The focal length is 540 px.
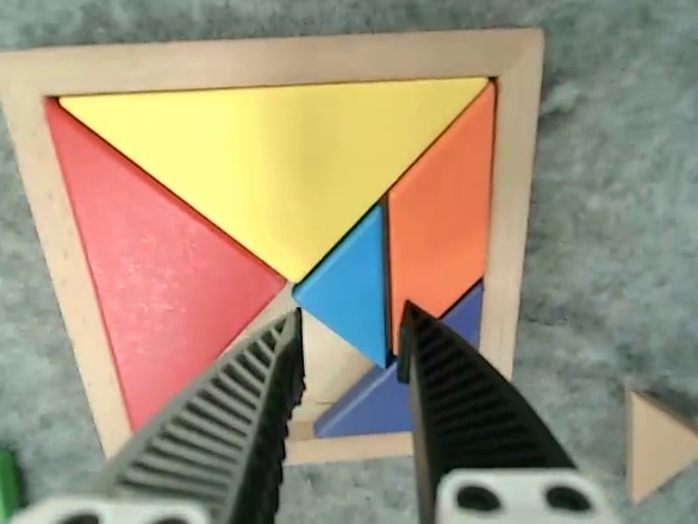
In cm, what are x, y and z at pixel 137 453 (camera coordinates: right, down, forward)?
(-3.3, 2.9, 8.4)

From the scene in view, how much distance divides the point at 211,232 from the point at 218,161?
1.8cm

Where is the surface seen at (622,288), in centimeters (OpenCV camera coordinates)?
(6.4, 0.6, 12.8)

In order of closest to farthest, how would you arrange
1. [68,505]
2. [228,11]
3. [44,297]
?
[68,505], [228,11], [44,297]

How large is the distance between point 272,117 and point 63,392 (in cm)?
10.4

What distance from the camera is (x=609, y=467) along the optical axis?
0.158 m

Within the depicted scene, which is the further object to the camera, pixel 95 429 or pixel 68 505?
pixel 95 429

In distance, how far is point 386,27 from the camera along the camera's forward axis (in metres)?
0.103

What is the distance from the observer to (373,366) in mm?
141

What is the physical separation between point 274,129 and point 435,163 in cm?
3.4

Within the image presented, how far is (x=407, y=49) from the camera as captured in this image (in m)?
0.099

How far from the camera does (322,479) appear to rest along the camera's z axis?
0.547 ft

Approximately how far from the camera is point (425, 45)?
99 millimetres

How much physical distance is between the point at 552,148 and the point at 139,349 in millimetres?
110

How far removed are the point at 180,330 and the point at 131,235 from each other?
2.8 cm

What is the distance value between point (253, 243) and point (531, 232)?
0.063 metres

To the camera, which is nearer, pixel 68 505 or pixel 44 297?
pixel 68 505

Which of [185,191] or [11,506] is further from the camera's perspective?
[11,506]

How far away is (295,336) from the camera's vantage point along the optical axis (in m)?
0.114

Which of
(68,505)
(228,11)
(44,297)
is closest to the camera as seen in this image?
(68,505)

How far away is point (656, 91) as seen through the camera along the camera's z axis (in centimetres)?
10.5

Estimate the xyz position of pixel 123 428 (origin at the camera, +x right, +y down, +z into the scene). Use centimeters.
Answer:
(-6.3, 4.6, 15.2)

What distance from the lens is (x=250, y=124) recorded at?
0.358 feet
